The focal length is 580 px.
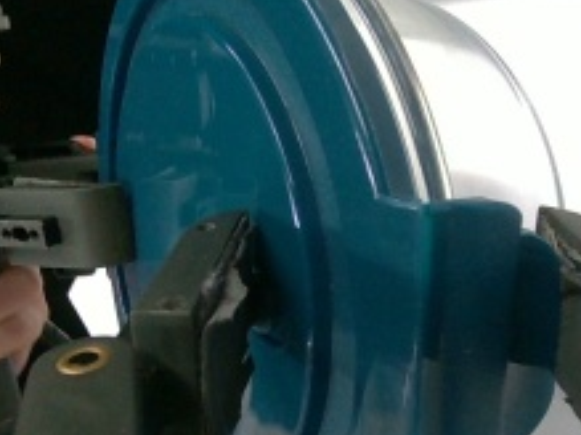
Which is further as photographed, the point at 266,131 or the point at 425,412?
the point at 266,131

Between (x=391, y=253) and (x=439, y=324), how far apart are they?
0.036 feet

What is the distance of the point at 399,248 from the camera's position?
0.07 metres

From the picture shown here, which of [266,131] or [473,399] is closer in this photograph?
[473,399]

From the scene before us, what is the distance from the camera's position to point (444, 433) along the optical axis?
75 mm

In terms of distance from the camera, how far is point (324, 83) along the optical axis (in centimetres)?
8.3

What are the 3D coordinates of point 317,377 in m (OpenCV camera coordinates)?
(0.004, 0.026, 0.092)

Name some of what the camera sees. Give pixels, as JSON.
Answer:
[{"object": "lid", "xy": [221, 168]}]

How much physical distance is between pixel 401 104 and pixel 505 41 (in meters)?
0.17

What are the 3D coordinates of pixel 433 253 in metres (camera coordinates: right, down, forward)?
(0.018, 0.004, 0.069)

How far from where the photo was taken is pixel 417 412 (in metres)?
0.07

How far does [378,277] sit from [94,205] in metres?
0.12

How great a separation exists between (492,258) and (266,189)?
0.04 metres

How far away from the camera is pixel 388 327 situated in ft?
0.25

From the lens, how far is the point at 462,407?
7.5 cm

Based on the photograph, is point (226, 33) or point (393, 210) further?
point (226, 33)

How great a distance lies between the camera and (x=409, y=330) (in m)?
0.07

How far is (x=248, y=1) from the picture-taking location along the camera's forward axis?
0.327 ft
